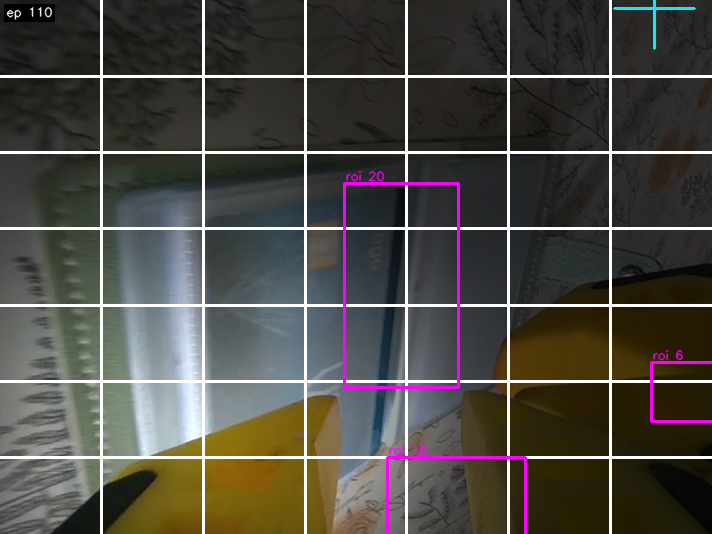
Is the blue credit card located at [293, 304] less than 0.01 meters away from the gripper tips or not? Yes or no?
No.
